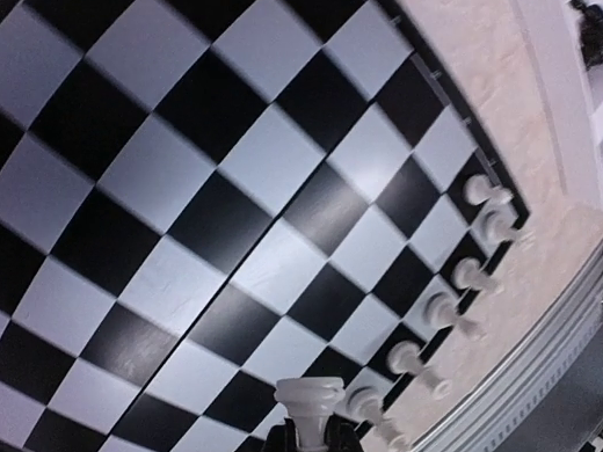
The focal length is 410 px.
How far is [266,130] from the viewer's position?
0.497 ft

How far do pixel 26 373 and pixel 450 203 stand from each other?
21.4 cm

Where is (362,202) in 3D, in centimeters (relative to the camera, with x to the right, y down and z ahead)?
(2.7, -1.0, 17.9)

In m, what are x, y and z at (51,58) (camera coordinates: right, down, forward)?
(-0.083, -0.056, 0.111)

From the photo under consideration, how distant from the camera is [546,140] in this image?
0.254 m

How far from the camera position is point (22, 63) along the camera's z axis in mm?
107

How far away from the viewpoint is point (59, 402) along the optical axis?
0.143 m

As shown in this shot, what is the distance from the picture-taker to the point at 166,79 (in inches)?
5.14

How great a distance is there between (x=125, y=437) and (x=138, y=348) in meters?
0.051

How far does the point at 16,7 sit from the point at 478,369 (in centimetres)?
35.8

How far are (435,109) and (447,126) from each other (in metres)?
0.012

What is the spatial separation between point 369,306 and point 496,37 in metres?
0.175

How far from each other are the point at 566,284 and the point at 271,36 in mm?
340

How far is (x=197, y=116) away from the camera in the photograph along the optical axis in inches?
5.48

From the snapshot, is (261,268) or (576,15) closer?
(261,268)

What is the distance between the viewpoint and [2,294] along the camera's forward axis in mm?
123

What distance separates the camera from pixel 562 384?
389mm

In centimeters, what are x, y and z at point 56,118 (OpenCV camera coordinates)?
(-8.2, -3.7, 11.8)

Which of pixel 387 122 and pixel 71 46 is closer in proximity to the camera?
pixel 71 46

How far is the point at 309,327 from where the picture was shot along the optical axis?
0.609 ft

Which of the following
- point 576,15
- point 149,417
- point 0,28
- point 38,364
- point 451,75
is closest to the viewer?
point 0,28

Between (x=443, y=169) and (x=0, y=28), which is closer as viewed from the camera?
(x=0, y=28)

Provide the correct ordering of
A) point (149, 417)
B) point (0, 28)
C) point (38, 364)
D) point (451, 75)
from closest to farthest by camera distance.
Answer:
point (0, 28)
point (38, 364)
point (149, 417)
point (451, 75)
